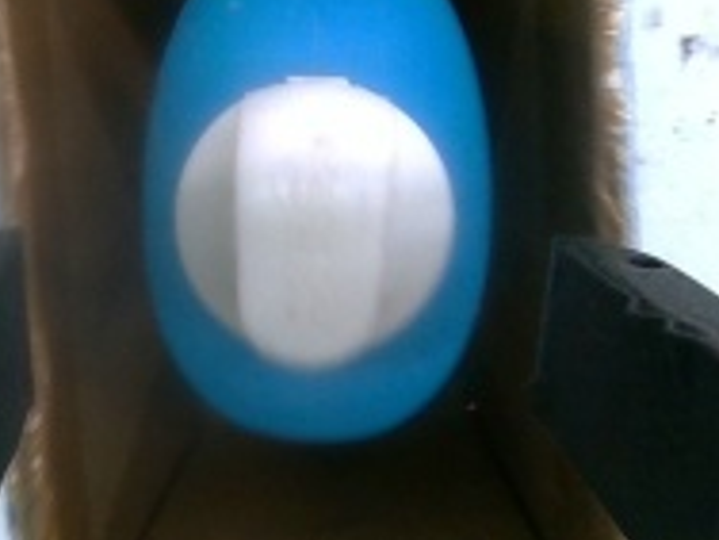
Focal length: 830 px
**Question:** Tell me the distance from the camera to pixel <518, 511>.
**Answer:** 18 cm.

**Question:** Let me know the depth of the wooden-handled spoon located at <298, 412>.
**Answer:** Not in frame.

**Question:** Give a pixel on the blue bottle, and its distance along the optical axis in cm.
**Answer:** <319, 9>, 12 cm

